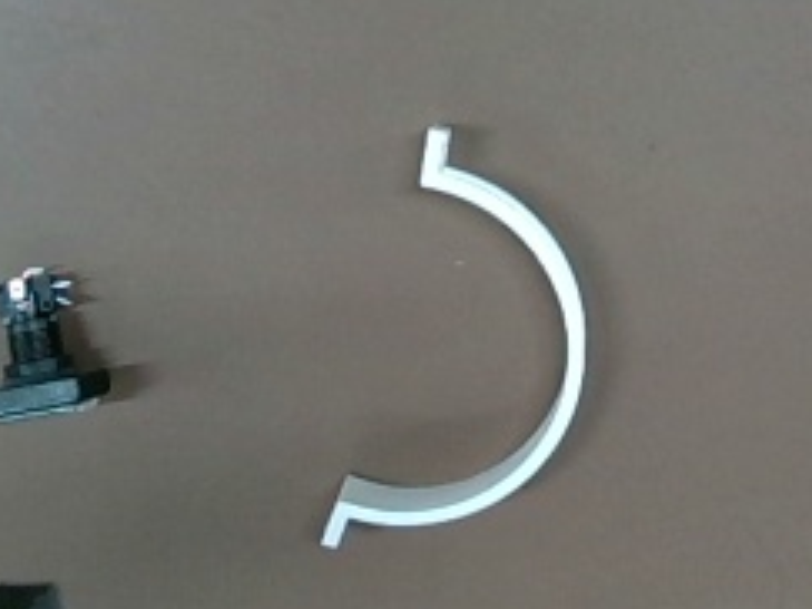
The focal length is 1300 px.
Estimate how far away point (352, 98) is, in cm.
56.8
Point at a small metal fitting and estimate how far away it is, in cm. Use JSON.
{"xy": [45, 386], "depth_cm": 56.4}
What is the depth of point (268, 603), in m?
0.590
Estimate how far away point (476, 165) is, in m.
0.569
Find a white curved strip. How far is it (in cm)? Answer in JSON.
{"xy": [372, 503], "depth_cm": 56.9}
